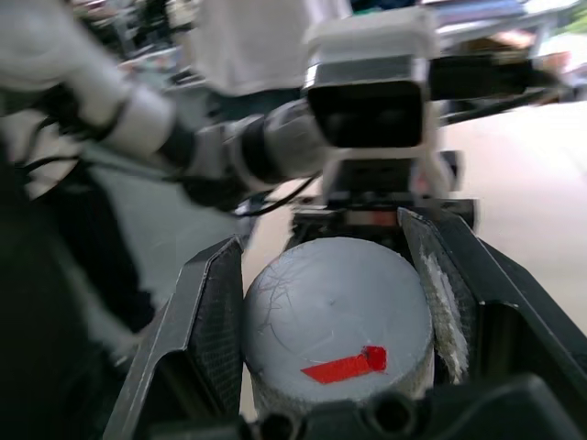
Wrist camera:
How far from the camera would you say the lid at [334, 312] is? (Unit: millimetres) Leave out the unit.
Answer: 83
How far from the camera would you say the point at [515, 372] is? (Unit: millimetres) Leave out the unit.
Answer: 62
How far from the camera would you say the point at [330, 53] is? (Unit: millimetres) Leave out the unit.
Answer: 127
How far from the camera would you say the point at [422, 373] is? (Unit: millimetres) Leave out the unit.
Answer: 75
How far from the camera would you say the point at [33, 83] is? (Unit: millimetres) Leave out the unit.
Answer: 237
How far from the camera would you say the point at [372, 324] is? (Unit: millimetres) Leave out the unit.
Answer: 80
